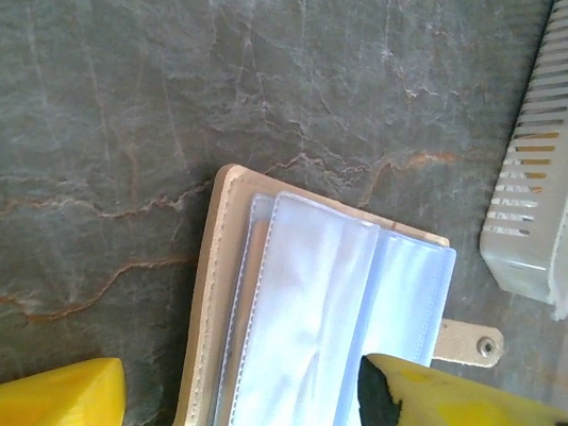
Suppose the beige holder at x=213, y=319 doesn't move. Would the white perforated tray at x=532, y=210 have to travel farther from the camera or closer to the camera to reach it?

closer

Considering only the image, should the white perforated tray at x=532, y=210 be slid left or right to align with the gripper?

left

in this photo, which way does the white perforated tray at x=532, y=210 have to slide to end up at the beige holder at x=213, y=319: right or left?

left

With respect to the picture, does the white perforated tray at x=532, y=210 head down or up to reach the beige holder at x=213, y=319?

down

